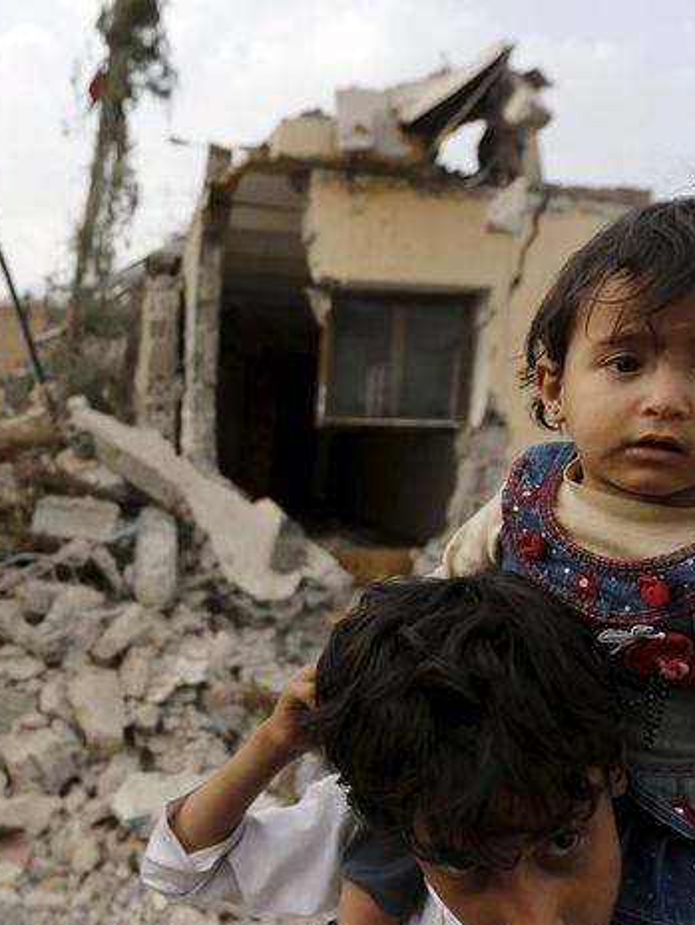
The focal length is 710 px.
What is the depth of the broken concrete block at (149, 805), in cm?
300.2
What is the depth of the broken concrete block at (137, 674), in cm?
377.5
